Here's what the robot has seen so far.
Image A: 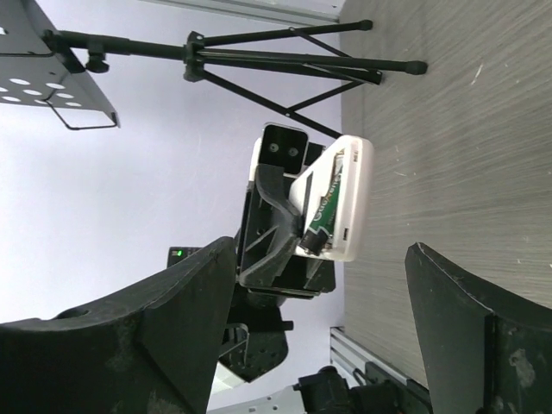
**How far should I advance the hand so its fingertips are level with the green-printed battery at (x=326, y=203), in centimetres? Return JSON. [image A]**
{"answer_cm": 2.4}

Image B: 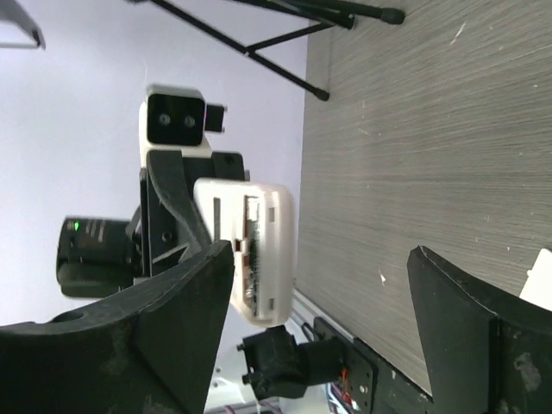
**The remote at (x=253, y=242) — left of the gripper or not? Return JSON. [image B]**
{"answer": true}

